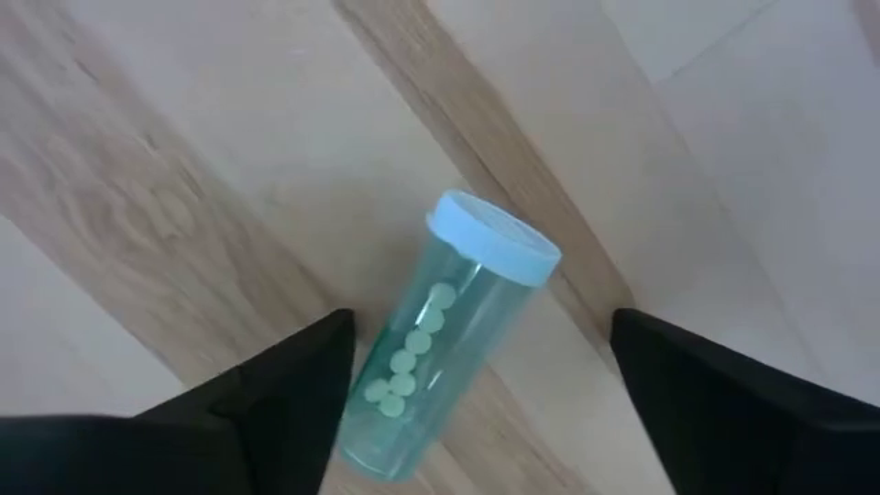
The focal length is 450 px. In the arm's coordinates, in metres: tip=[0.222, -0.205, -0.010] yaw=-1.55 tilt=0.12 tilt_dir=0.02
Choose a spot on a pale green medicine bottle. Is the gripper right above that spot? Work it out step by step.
Pale green medicine bottle: pixel (490, 259)
Spot straight below the gripper: (485, 329)
Gap right in the image ≈ -0.002 m
Gap up in the image ≈ 0.022 m
Image right, in the arm's axes = (cos(yaw), sin(yaw)) = (cos(-1.55), sin(-1.55)) = (0.021, -1.000)
Image up, in the arm's axes = (-sin(yaw), cos(yaw)) = (1.000, 0.021)
Move = gap right × image right + gap up × image up = -0.002 × (0.021, -1.000) + 0.022 × (1.000, 0.021) = (0.022, 0.002) m
Goal = tip + move = (0.222, -0.205) + (0.022, 0.002) = (0.244, -0.203) m
Distance to move = √(0.022² + 0.002²) = 0.022 m
Lined up (within 0.02 m)? 0.022 ≥ 0.02, so no
